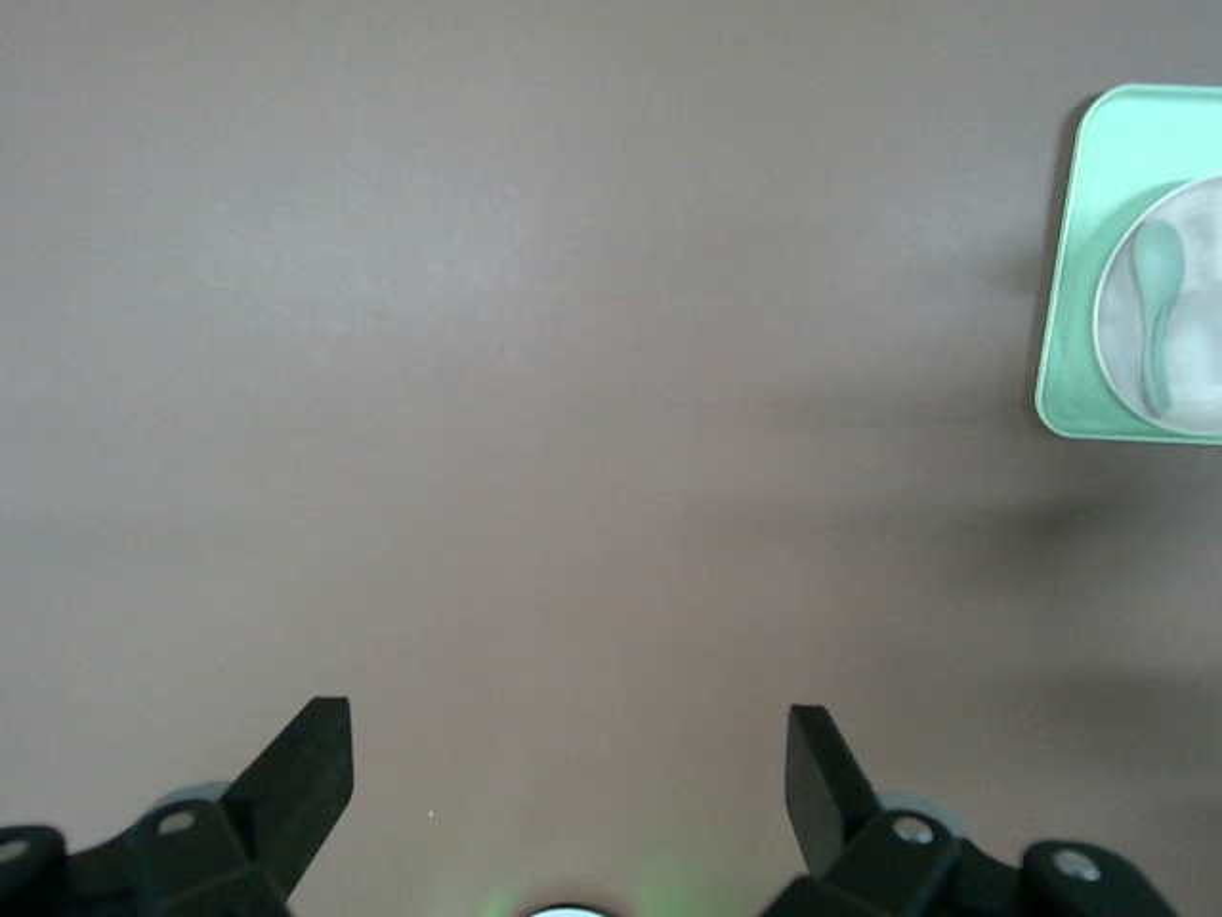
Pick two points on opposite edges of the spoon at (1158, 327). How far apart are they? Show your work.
Physical span ≈ 15.1 cm
Endpoints: (1158, 220), (1158, 413)
Span in pixels = 413 − 220 = 193 px
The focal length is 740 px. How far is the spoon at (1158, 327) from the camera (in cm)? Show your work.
Distance = focal length × physical span ÷ span in pixels = 740 × 15.1 ÷ 193 = 57.9 cm
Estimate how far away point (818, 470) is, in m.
0.62
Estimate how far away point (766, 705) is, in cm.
66.1
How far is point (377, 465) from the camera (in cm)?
62.6
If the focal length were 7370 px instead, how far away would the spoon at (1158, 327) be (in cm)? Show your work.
Distance = focal length × physical span ÷ span in pixels = 7370 × 15.1 ÷ 193 = 576.6 cm
